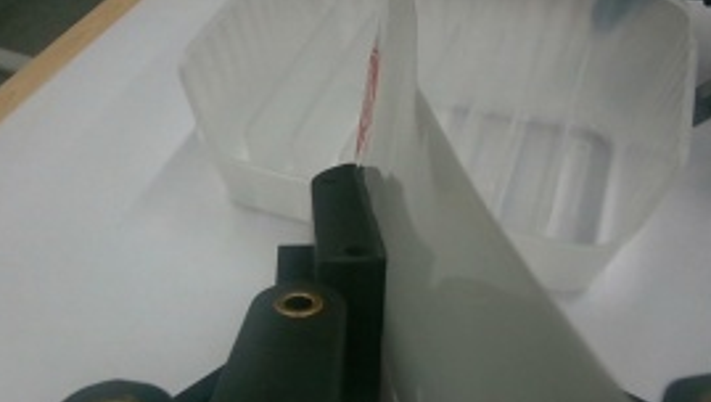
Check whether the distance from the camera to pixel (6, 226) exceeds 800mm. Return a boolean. False
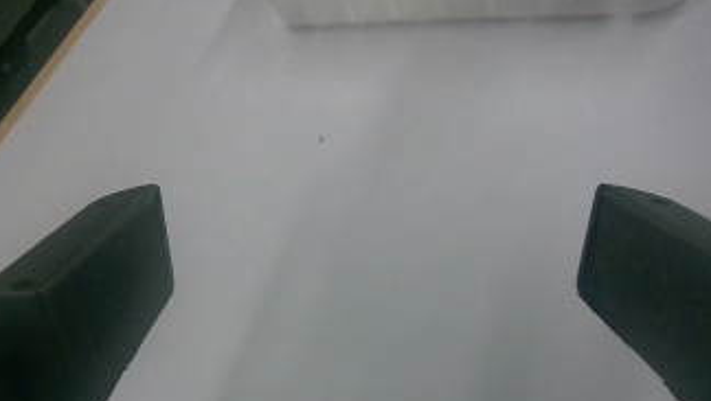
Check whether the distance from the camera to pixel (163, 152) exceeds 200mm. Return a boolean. True
